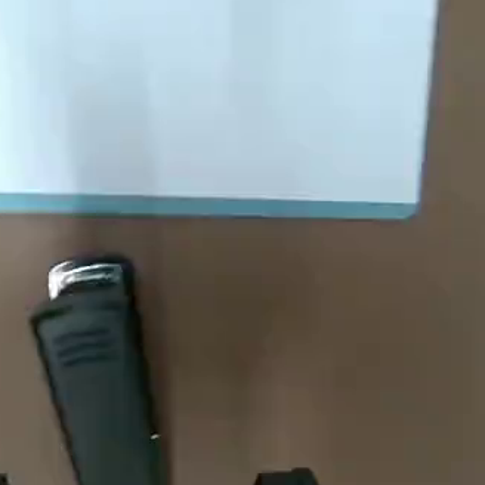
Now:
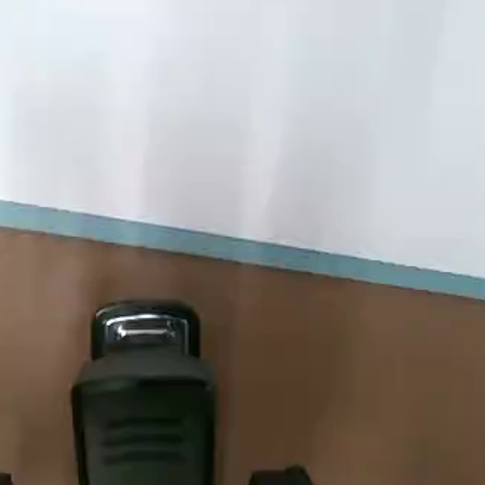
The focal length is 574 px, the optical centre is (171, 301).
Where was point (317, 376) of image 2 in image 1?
[232, 295]
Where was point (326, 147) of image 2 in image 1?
[213, 115]
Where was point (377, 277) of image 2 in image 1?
[268, 212]
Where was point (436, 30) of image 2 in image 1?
[289, 10]
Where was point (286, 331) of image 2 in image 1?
[203, 264]
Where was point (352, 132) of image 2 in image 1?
[233, 101]
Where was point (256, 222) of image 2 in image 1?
[167, 182]
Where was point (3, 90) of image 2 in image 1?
out of view
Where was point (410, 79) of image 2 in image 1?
[273, 52]
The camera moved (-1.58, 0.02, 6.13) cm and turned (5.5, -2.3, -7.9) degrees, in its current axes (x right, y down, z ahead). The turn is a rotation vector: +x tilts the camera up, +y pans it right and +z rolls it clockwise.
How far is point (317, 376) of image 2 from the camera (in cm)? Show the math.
Match in image 1: (232, 295)
Lens distortion: small
Without the rotation = (232, 295) rotated by (-5.5, 2.3, 7.9) degrees = (252, 360)
Disparity in x = 252 − 317 = -65 px
Pixels from centre = 252 − 171 = 81 px
Depth = (focal length × move right − pixels from centre × move ahead) / disparity = (574 × (-1.58) − 81 × 6.13) / (-65) = (-906.92 − 496.53) / (-65) = -1403.45 / (-65) = 21.6 cm
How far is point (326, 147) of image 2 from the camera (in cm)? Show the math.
Match in image 1: (213, 115)
Lens distortion: small
Without the rotation = (213, 115) rotated by (-5.5, 2.3, 7.9) degrees = (256, 182)
Disparity in x = 256 − 326 = -70 px
Pixels from centre = 256 − 171 = 85 px
Depth = (focal length × move right − pixels from centre × move ahead) / disparity = (574 × (-1.58) − 85 × 6.13) / (-70) = (-906.92 − 521.05) / (-70) = -1427.97 / (-70) = 20.4 cm
